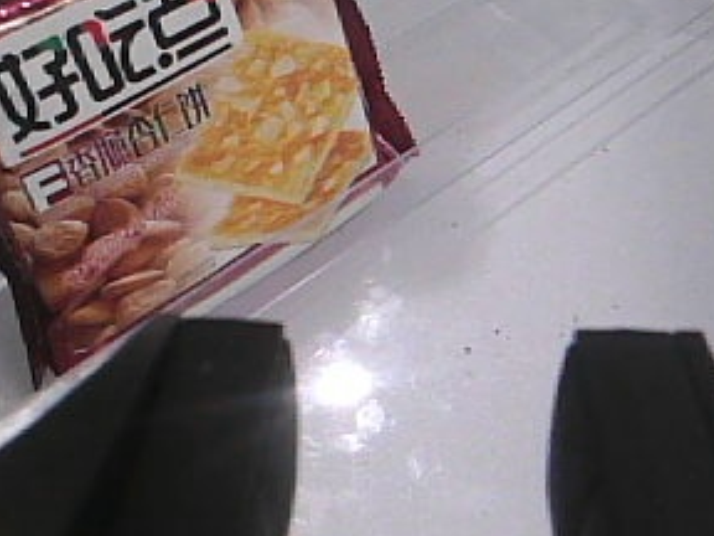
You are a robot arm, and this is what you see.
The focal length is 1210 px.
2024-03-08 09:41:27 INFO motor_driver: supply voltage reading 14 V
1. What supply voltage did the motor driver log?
14 V
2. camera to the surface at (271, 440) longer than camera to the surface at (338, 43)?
no
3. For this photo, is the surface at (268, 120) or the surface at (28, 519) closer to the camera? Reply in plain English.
The surface at (28, 519) is nearer the lens.
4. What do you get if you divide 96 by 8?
Dividing 96 by 8 gives 12.
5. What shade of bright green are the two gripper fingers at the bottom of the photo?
They aren't green; both gripper fingers are black.
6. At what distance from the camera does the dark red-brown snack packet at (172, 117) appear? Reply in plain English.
It's 366 mm away.
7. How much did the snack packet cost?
I can't tell the price of the packet from this photo.
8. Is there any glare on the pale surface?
Yes, a bright patch of reflected light shows on the surface between the two dark shapes at the bottom.
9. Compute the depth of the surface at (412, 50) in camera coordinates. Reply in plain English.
About 500 mm from the camera.
